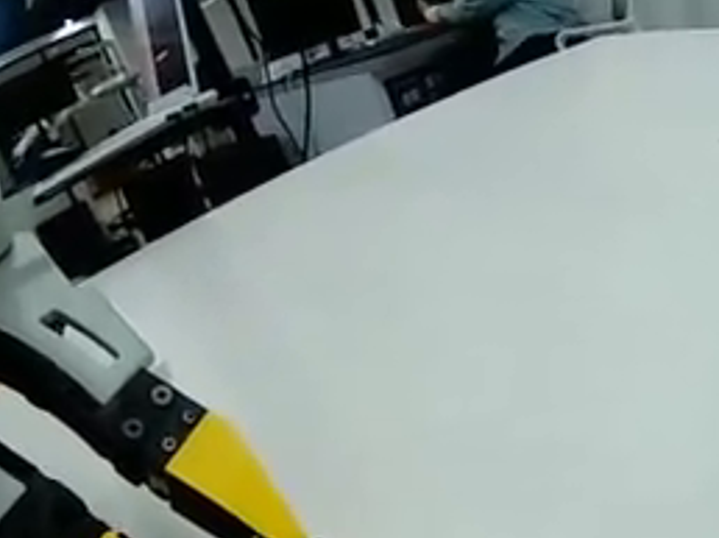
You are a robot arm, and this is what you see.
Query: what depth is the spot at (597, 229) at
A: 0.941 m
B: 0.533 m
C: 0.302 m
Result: C: 0.302 m
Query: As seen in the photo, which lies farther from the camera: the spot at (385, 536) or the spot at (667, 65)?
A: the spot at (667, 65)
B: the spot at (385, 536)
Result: A: the spot at (667, 65)
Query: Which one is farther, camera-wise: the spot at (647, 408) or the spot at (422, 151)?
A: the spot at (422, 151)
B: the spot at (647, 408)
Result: A: the spot at (422, 151)
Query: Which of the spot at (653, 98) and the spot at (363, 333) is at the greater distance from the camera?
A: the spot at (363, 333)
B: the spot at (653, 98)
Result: B: the spot at (653, 98)
